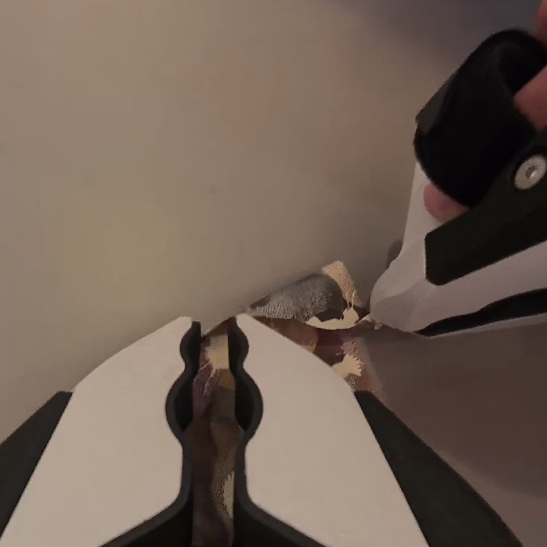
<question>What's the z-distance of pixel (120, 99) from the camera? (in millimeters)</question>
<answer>193</answer>
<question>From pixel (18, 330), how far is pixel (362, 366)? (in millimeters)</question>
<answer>132</answer>
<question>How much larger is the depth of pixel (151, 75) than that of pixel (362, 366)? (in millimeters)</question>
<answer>30</answer>
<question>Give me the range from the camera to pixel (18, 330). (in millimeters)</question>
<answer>150</answer>
